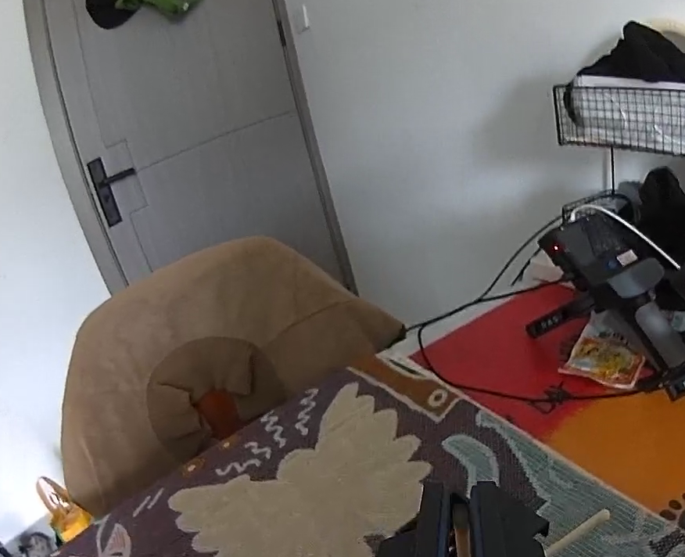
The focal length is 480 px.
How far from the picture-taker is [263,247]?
2.347ft

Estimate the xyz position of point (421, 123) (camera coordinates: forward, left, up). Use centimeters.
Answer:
(118.1, -18.4, 39.9)

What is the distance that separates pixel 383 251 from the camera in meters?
1.652

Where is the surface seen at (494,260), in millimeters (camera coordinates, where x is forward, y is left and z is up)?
(1134, -366, 48)

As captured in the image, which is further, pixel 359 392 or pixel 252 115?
pixel 252 115

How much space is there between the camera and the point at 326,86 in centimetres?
153.9

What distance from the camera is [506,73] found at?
86.7 cm

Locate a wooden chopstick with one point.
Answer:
(578, 529)

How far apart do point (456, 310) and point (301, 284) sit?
0.739 ft

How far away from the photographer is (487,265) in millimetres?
1171

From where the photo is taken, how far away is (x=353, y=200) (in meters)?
1.694

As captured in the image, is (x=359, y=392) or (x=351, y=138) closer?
(x=359, y=392)

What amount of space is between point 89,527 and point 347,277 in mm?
1569

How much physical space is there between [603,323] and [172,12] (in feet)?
5.093

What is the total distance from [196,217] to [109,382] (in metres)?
1.067

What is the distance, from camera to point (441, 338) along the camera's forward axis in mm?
614

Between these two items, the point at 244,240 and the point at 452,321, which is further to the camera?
the point at 244,240

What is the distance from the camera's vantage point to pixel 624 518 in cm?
28.7
